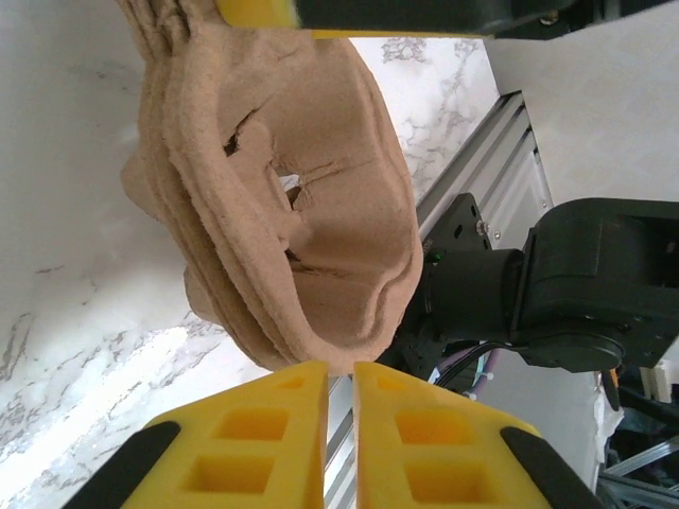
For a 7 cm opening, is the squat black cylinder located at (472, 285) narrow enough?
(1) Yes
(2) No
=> 1
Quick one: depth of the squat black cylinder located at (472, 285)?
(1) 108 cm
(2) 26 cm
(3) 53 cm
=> 2
